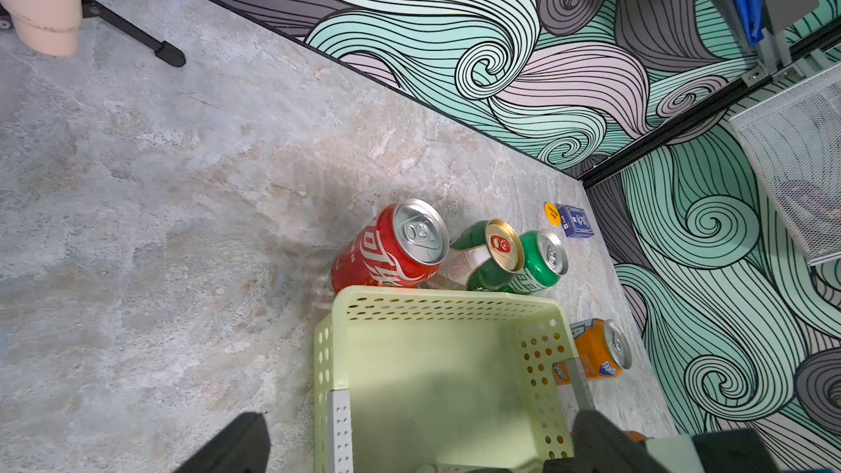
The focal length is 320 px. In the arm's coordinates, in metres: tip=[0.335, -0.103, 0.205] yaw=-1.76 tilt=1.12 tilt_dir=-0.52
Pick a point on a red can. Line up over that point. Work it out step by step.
Red can: pixel (398, 251)
Spot straight below the gripper: (268, 445)
Error right in the image ≈ 0.042 m
Error up in the image ≈ 0.115 m
Image right, in the arm's axes = (cos(yaw), sin(yaw)) = (cos(-1.76), sin(-1.76)) = (-0.188, -0.982)
Image up, in the arm's axes = (-sin(yaw), cos(yaw)) = (0.982, -0.188)
Move = error right × image right + error up × image up = 0.042 × (-0.188, -0.982) + 0.115 × (0.982, -0.188) = (0.105, -0.063) m
Target = tip + move = (0.335, -0.103) + (0.105, -0.063) = (0.440, -0.166) m
Length of the move = √(0.105² + (-0.063)²) = 0.122 m
Lined up before the move (within 0.02 m)? 0.122 ≥ 0.02, so no
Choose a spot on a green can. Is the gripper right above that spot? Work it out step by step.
Green can: pixel (543, 249)
Spot straight below the gripper: (268, 445)
Error right in the image ≈ 0.224 m
Error up in the image ≈ 0.175 m
Image right, in the arm's axes = (cos(yaw), sin(yaw)) = (cos(-1.76), sin(-1.76)) = (-0.188, -0.982)
Image up, in the arm's axes = (-sin(yaw), cos(yaw)) = (0.982, -0.188)
Move = error right × image right + error up × image up = 0.224 × (-0.188, -0.982) + 0.175 × (0.982, -0.188) = (0.130, -0.253) m
Target = tip + move = (0.335, -0.103) + (0.130, -0.253) = (0.465, -0.356) m
Length of the move = √(0.130² + (-0.253)²) = 0.284 m
Lined up (within 0.02 m)? 0.284 ≥ 0.02, so no
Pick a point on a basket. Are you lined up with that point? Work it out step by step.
Basket: pixel (445, 358)
Spot straight below the gripper: (268, 445)
Error right in the image ≈ 0.169 m
Error up in the image ≈ 0.080 m
Image right, in the arm's axes = (cos(yaw), sin(yaw)) = (cos(-1.76), sin(-1.76)) = (-0.188, -0.982)
Image up, in the arm's axes = (-sin(yaw), cos(yaw)) = (0.982, -0.188)
Move = error right × image right + error up × image up = 0.169 × (-0.188, -0.982) + 0.080 × (0.982, -0.188) = (0.047, -0.181) m
Target = tip + move = (0.335, -0.103) + (0.047, -0.181) = (0.382, -0.284) m
Length of the move = √(0.047² + (-0.181)²) = 0.187 m
Lined up (within 0.02 m)? 0.187 ≥ 0.02, so no
